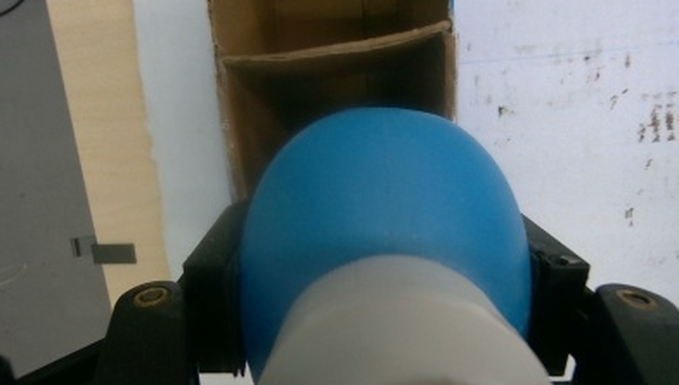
Give a pixel on a divider, and its distance along the optical axis in cm.

column 335, row 49, 15 cm

depth from camera for the bottle near column 387, row 224
Round it.

about 7 cm

Is pixel column 659, row 215 less than 70 cm away from where the picture was taken?

yep

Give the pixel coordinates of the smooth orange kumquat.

I can't tell, because I don't see any smooth orange kumquat.

Between pixel column 560, row 77 and pixel column 42, row 207, how far is it? Round it.

about 124 cm

